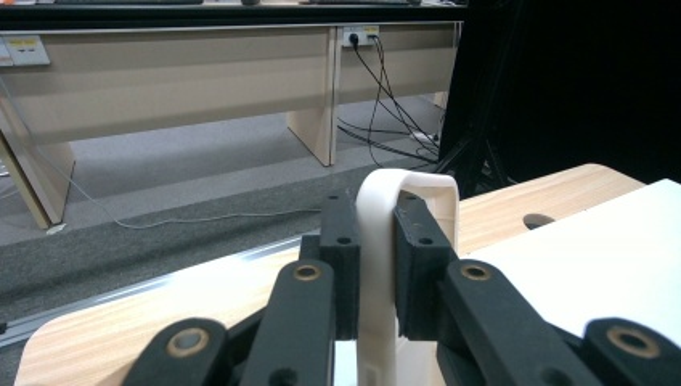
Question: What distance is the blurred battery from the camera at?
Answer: Not visible.

